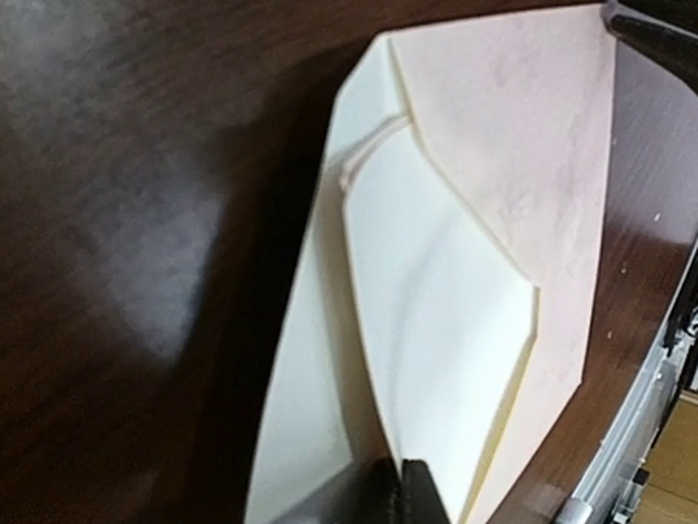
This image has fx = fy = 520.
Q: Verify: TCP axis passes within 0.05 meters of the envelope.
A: Yes.
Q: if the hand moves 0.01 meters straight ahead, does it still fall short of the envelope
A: Yes.
